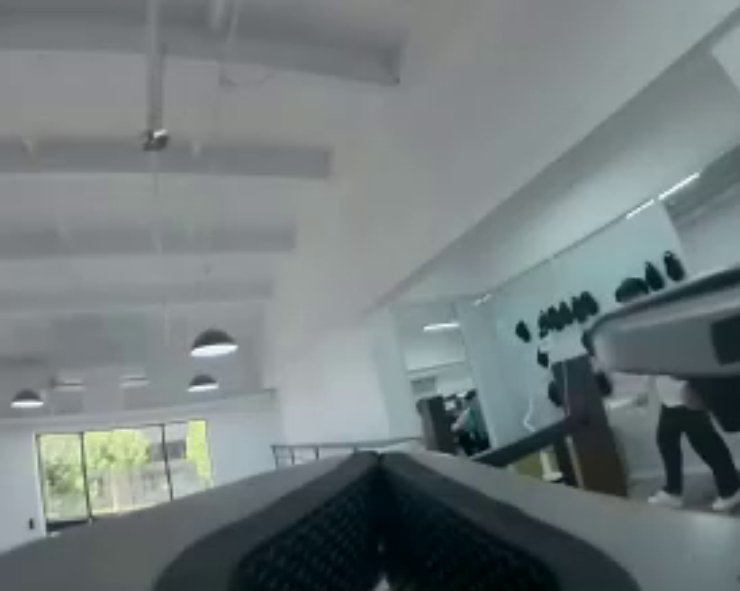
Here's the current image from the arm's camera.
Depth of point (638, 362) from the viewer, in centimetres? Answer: 16.5 centimetres.
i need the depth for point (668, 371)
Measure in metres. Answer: 0.153 metres.
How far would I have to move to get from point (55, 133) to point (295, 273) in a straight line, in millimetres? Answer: 3262 millimetres.
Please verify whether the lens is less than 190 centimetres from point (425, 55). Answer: No.
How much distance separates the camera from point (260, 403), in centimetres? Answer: 680.7 centimetres.
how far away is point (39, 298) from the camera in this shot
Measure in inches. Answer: 184.8 inches.
